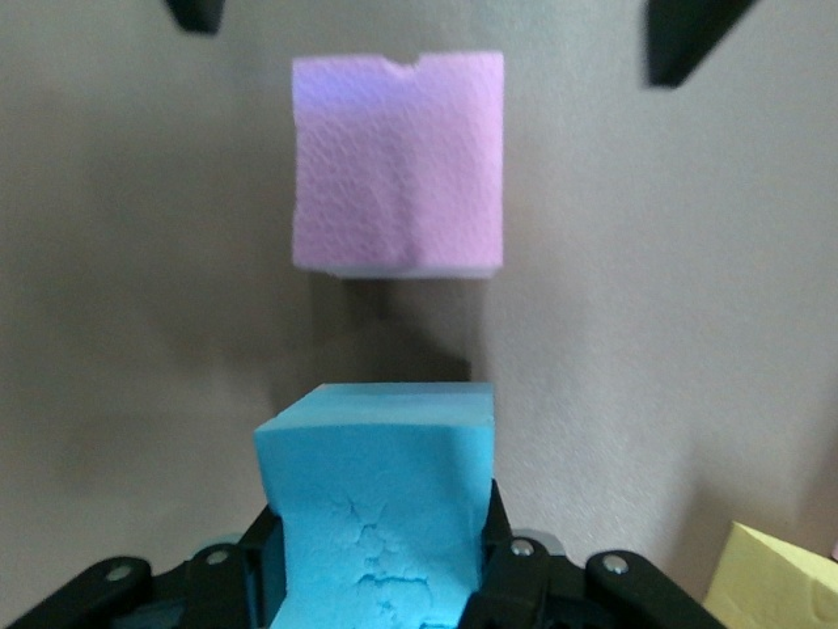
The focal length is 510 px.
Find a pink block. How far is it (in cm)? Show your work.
Location: (400, 143)
Opposite edges: (297, 165), (502, 165)
Size in pixels = 502 - 297 = 205 px
Actual size ≈ 5.7 cm
Distance = focal length · actual size / size in pixels = 510 · 5.7 / 205 = 14.2 cm
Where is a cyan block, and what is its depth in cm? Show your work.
Location: (376, 471)
Opposite edges: (270, 505), (487, 505)
Size in pixels = 487 - 270 = 217 px
Actual size ≈ 5.4 cm
Distance = focal length · actual size / size in pixels = 510 · 5.4 / 217 = 12.7 cm
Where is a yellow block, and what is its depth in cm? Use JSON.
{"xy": [773, 583], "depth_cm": 16.5}
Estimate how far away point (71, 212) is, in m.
0.21
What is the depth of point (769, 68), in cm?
19.3
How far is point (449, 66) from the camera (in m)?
0.14
